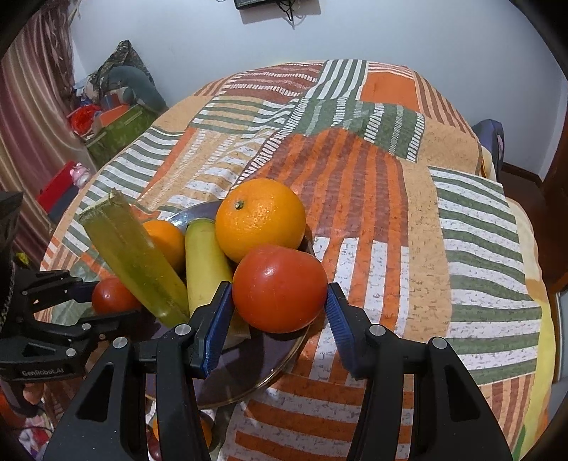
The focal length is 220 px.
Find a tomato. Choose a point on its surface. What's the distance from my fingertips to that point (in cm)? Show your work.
Where the fingertips would meet: at (279, 295), depth ≈ 12.9 cm
Tomato: at (279, 284), depth ≈ 10.1 cm
Forward = object depth − fingertip depth = 10.1 − 12.9 = -2.8 cm
Right of the fingertips ≈ -0.1 cm
Down from the fingertips ≈ -1.4 cm
Distance = √(forward² + right² + down²) = √((-2.8)² + (-0.1)² + (-1.4)²) = 3.1 cm
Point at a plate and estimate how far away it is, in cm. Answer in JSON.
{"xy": [247, 367], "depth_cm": 11.6}
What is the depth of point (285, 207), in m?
0.140
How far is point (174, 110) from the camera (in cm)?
38.8
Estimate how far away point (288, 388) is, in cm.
11.1
